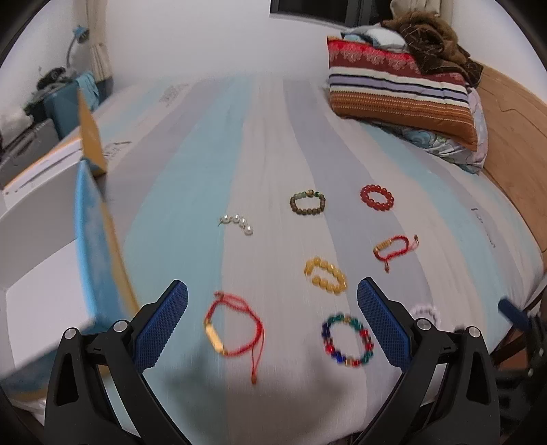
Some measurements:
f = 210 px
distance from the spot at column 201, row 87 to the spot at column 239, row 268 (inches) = 38
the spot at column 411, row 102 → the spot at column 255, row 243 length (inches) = 31
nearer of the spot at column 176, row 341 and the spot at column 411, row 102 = spot at column 176, row 341
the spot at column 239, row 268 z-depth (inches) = 10
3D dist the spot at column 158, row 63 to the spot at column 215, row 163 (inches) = 41
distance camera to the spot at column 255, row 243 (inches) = 11
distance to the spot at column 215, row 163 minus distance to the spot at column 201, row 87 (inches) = -16
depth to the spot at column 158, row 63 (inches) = 31
